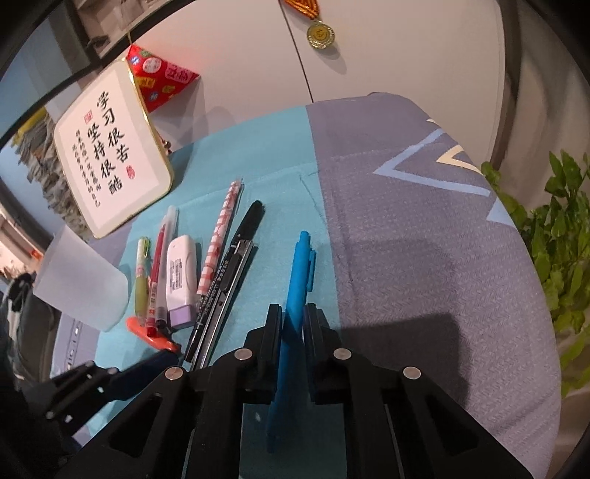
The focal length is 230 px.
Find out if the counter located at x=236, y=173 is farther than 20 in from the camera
No.
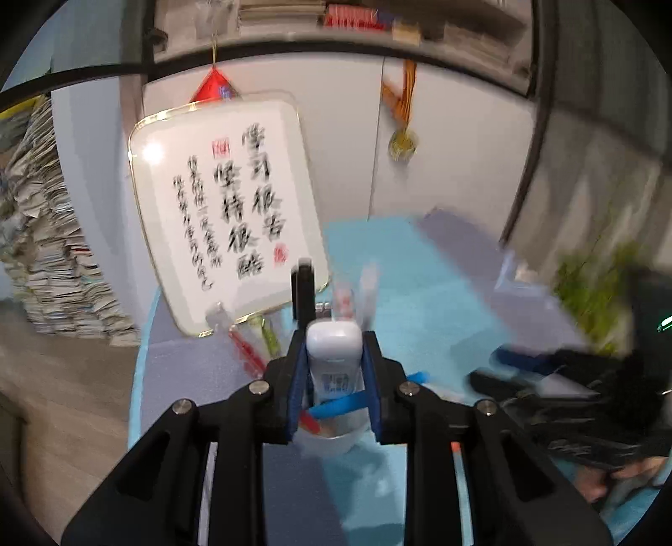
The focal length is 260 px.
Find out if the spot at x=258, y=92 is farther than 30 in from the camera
No.
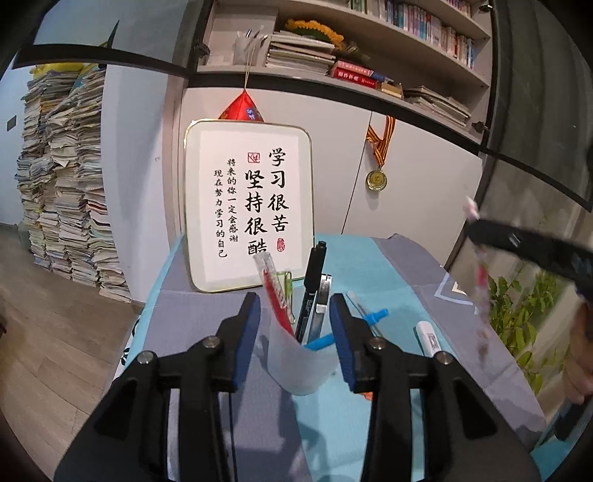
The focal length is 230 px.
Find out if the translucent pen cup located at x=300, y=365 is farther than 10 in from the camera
No.
